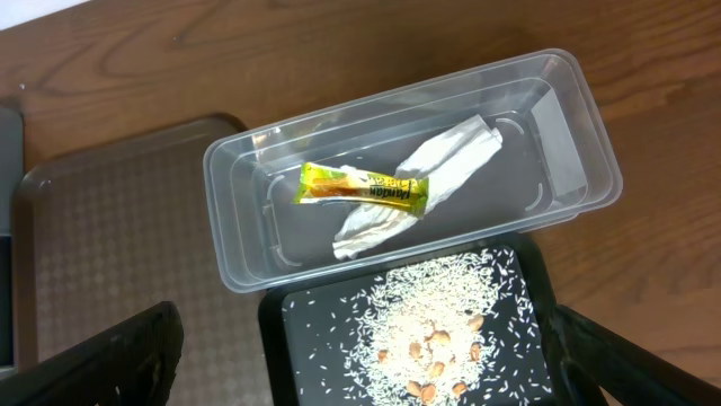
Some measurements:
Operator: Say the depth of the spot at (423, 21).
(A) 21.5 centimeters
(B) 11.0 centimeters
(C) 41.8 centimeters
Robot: (C) 41.8 centimeters
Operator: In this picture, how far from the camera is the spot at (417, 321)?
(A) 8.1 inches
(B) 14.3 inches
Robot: (B) 14.3 inches
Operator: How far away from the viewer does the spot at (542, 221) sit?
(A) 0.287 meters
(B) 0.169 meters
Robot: (A) 0.287 meters
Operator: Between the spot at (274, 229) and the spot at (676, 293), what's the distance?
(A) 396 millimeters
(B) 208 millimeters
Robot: (A) 396 millimeters
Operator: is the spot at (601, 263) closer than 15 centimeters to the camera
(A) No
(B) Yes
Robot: (A) No
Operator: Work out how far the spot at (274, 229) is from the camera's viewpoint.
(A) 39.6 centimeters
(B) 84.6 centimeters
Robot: (A) 39.6 centimeters
